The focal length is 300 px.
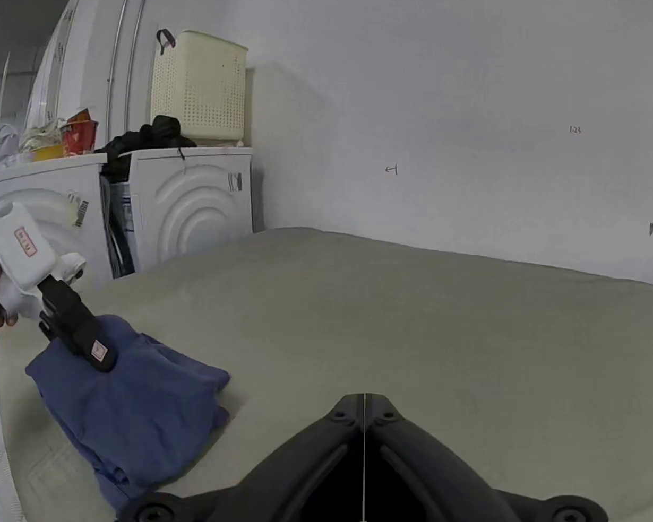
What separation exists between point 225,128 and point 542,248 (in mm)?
1332

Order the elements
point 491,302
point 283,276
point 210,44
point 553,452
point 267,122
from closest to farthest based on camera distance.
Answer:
point 553,452 < point 491,302 < point 283,276 < point 210,44 < point 267,122

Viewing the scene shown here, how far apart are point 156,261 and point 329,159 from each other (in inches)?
29.97

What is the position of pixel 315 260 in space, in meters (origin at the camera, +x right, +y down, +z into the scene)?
(-0.032, -0.001, 0.841)

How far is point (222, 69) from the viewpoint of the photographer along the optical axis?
1084mm

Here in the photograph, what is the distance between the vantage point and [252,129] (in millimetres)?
1359

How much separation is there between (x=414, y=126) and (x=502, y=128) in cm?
31.1

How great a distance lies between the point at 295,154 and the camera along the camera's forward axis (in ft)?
4.142

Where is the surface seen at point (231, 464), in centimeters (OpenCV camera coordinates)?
(-9.5, 18.7, 23.3)

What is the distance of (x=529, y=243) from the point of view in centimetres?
85.8

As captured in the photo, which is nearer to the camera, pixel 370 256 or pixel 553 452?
pixel 553 452

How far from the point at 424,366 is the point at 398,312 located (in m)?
0.163

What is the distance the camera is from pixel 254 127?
1.349 m

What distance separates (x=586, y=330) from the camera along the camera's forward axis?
1.317 feet

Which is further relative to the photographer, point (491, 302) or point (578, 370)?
point (491, 302)

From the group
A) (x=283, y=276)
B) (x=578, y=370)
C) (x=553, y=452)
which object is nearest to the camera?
(x=553, y=452)

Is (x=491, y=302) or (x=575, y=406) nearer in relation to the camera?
(x=575, y=406)

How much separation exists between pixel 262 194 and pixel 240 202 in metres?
0.197

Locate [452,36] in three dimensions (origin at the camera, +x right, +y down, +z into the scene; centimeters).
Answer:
(41.3, -79.8, 80.3)

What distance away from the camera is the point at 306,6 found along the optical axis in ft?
3.426

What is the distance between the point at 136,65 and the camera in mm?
1342

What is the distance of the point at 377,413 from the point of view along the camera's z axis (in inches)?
3.51

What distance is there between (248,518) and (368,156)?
1.157 m
